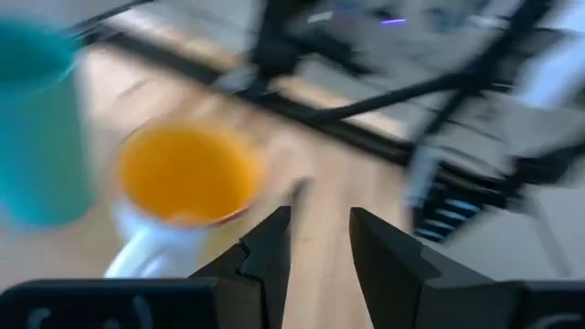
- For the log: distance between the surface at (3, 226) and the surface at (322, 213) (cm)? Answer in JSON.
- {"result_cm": 38.3}
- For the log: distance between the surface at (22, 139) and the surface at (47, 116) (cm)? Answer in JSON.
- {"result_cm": 2.0}
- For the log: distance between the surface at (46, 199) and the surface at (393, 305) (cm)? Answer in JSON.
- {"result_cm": 23.3}
